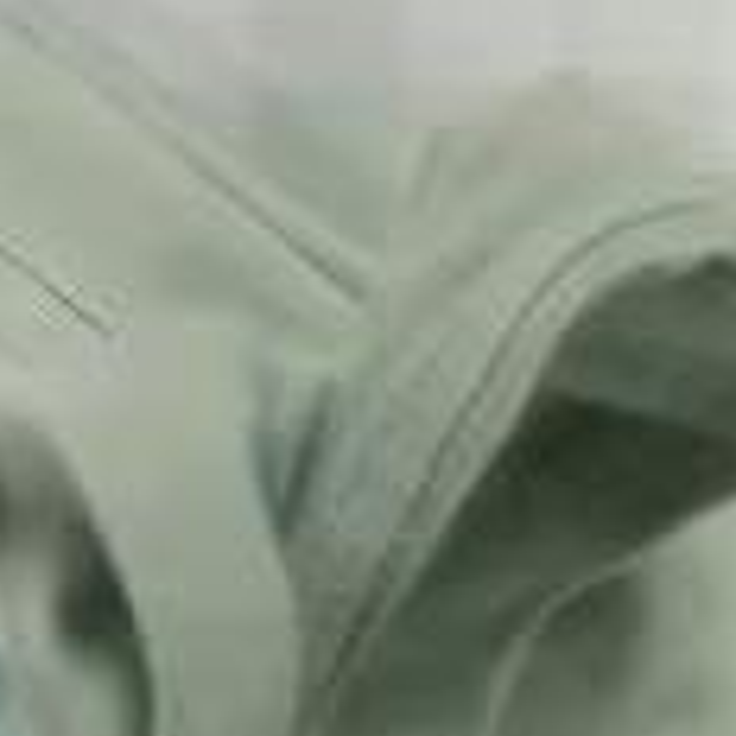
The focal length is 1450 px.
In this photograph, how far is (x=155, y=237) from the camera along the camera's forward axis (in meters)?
0.38

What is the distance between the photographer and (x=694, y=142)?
14.03 inches

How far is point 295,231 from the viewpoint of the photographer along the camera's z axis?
14.87 inches

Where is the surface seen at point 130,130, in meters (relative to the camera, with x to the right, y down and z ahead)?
(-0.064, -0.064, 0.394)

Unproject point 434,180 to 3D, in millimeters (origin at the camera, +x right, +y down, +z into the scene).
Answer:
(16, -46, 373)

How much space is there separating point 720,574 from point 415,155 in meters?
0.13

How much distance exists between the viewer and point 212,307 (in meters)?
0.37

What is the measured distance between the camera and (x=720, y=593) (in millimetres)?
323

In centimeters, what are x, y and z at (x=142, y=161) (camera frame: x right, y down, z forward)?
(-6.0, -5.5, 38.9)

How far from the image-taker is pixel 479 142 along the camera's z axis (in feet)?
1.22

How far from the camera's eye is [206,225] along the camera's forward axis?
379 millimetres

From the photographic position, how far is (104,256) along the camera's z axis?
38.1 cm

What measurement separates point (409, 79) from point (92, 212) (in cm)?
8.9

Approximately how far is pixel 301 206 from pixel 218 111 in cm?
3.6

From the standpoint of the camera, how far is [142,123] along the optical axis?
15.52 inches

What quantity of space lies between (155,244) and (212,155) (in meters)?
0.03

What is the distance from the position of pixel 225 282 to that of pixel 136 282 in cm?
2.4

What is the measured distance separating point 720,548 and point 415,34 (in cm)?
15.0
